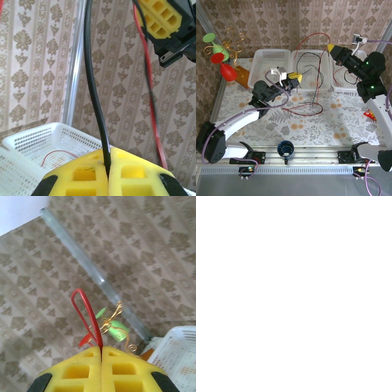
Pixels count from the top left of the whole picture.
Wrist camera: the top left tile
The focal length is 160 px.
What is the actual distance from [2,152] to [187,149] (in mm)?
661

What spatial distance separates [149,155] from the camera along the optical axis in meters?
0.703

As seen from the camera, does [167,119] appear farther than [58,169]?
Yes

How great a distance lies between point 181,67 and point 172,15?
0.490 m

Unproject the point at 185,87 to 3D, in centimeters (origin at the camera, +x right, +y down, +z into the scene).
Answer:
(34.2, -4.2, 60.1)

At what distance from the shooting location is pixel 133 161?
7.4 centimetres

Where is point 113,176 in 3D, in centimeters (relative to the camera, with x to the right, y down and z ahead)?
(0.6, 3.1, 6.3)

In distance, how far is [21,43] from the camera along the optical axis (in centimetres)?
55.6

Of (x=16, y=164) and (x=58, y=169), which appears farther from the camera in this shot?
(x=16, y=164)

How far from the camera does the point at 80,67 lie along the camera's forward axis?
2.681 feet

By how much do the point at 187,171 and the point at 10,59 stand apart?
0.795m

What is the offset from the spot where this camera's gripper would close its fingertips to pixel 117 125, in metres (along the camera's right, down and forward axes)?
(0.087, 0.096, 0.668)

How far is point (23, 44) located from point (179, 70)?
1.918ft

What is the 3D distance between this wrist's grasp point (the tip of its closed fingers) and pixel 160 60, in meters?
0.193

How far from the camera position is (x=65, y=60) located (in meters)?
0.775

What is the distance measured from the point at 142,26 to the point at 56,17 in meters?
0.567

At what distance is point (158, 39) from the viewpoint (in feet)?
0.646

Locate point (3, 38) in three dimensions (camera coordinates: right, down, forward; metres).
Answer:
(-0.291, -0.185, 0.501)

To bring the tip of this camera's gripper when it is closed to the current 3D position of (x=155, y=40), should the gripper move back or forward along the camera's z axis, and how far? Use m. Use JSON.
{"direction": "forward", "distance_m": 0.107}

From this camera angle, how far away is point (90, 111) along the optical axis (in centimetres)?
82.6

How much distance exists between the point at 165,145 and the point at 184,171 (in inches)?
5.10

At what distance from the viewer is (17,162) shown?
0.440 metres

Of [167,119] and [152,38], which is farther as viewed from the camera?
[167,119]

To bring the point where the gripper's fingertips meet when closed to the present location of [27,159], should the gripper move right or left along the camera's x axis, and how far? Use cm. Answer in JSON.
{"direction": "left", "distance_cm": 20.5}

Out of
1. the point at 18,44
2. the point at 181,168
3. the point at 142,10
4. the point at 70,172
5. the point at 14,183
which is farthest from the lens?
the point at 181,168

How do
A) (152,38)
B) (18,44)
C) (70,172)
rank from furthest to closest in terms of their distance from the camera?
(18,44) → (152,38) → (70,172)

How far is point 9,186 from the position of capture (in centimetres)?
44.5
